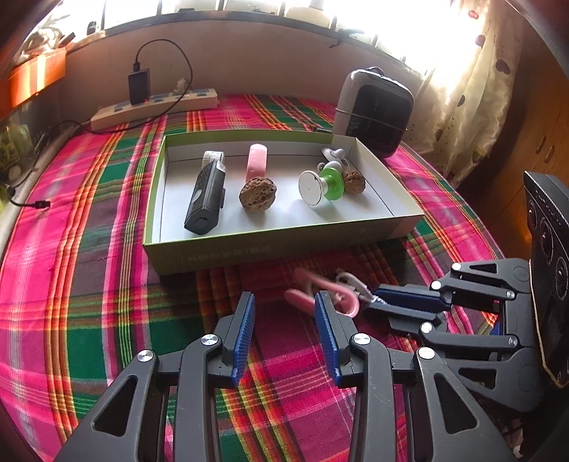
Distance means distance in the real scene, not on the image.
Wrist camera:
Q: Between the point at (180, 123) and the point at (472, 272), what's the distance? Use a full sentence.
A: distance from the point at (180, 123) to the point at (472, 272) is roughly 40.1cm
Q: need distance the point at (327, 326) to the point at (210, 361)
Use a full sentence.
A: The point at (210, 361) lies at a distance from the point at (327, 326) of about 5.0cm.
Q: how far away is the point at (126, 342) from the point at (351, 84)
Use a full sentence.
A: As the crow flies, the point at (351, 84) to the point at (126, 342) is 36.3cm.
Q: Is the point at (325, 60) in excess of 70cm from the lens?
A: nope
